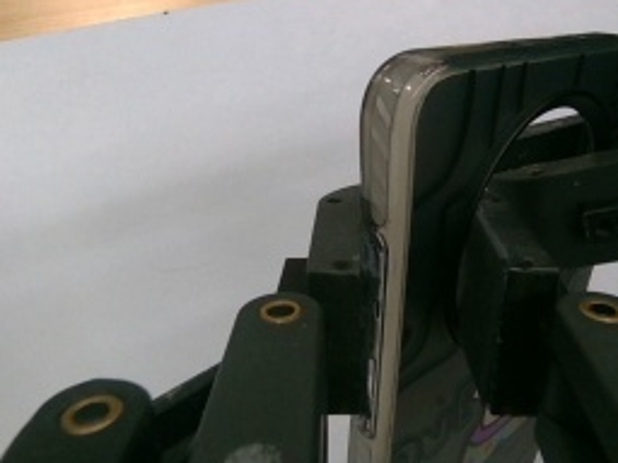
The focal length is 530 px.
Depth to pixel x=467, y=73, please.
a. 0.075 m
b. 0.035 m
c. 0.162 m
a
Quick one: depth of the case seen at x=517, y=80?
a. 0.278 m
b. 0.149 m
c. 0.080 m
c
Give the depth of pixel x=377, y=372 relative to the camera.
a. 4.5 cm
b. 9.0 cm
b
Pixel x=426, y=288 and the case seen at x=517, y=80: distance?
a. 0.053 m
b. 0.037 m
b
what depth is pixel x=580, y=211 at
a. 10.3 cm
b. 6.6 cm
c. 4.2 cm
a
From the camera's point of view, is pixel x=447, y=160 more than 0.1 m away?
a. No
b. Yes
a
